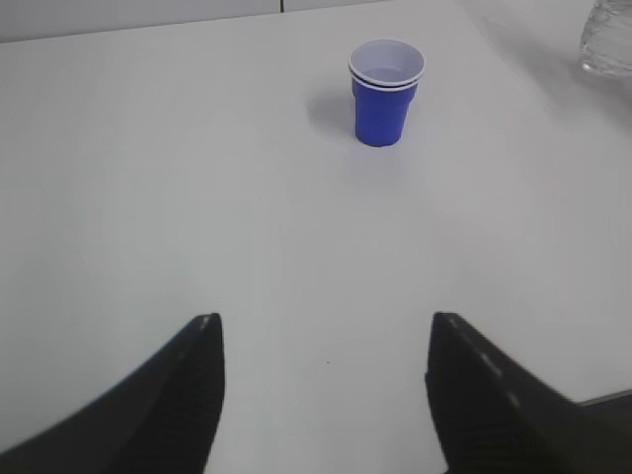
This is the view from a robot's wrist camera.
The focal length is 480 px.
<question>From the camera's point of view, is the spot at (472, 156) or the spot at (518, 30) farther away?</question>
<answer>the spot at (518, 30)</answer>
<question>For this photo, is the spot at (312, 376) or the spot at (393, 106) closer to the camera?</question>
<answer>the spot at (312, 376)</answer>
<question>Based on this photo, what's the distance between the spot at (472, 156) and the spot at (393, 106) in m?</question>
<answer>0.103 metres</answer>
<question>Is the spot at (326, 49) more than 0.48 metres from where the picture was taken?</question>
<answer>yes</answer>
